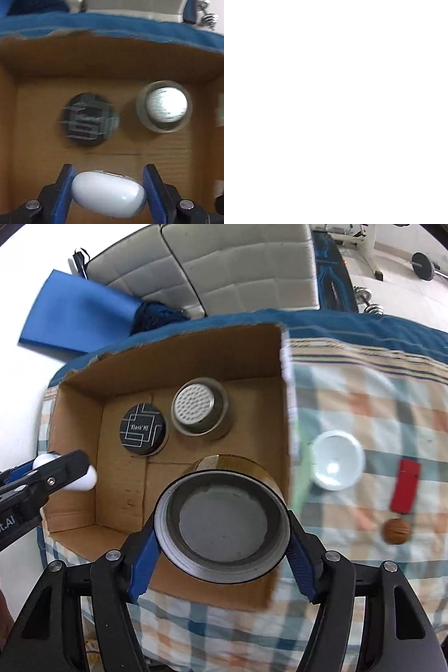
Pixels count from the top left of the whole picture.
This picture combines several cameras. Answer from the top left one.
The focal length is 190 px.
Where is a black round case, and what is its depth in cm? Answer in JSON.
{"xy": [90, 119], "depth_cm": 25.1}
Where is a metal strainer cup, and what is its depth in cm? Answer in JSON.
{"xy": [165, 105], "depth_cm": 22.9}
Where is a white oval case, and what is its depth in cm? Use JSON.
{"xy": [108, 198], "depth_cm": 10.0}
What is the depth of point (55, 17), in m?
0.30
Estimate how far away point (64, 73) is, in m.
0.27
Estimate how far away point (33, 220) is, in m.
0.07
